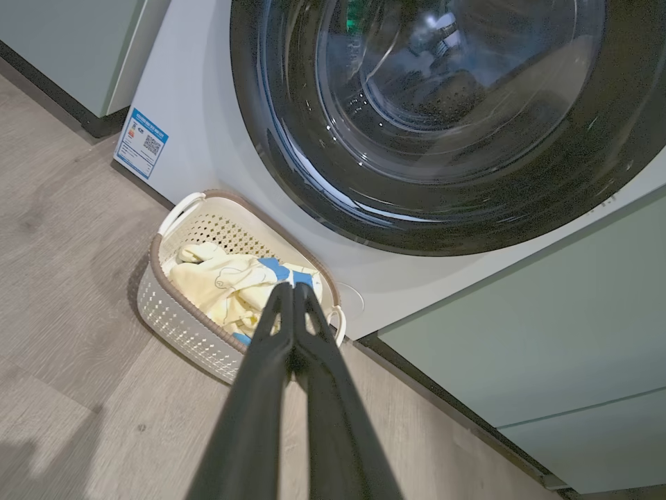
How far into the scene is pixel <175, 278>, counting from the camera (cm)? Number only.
47.2
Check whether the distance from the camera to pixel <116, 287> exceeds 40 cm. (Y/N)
Y.
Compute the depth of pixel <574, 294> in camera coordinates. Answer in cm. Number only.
55.9
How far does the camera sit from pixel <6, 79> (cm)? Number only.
54.2
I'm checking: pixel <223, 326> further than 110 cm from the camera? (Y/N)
N.
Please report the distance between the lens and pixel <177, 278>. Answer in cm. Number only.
47.1
